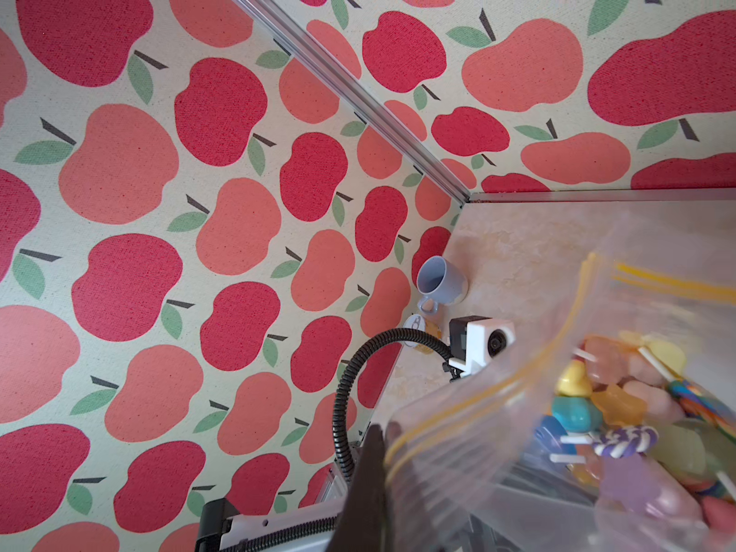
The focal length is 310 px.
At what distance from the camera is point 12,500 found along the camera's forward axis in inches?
21.81

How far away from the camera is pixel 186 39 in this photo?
0.53 meters

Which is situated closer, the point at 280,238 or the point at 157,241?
the point at 157,241

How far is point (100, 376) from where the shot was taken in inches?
22.50

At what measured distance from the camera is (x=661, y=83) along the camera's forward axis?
362 mm

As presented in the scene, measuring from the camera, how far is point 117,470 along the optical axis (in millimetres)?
619

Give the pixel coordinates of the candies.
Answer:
[606,406]

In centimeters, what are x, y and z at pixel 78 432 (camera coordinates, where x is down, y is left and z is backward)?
(25.7, 51.0, -57.6)

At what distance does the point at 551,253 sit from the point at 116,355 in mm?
827

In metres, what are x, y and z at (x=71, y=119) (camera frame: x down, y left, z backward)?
(-0.221, 0.448, -0.479)

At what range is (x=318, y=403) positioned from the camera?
79.9cm

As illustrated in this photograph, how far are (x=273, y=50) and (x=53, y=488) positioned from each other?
839 millimetres

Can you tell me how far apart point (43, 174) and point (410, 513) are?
0.67 metres

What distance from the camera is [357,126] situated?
707 mm

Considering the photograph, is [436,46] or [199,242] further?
[199,242]

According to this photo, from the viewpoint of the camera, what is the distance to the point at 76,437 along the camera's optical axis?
0.57m

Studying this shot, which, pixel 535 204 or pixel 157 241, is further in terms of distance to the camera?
pixel 535 204

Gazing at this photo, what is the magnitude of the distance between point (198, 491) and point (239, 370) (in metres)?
0.26
